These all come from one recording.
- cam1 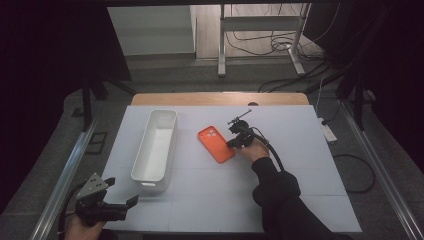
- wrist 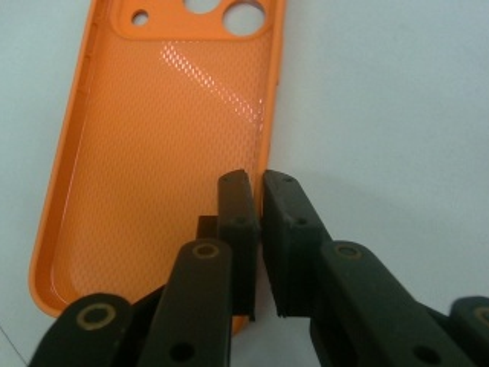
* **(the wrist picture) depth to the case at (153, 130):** 0.13 m
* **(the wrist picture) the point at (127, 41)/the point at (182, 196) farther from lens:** The point at (127, 41)
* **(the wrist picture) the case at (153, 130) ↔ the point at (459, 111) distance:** 0.11 m
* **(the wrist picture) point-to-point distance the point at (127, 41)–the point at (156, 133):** 0.04 m
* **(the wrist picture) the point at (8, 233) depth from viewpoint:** 0.12 m
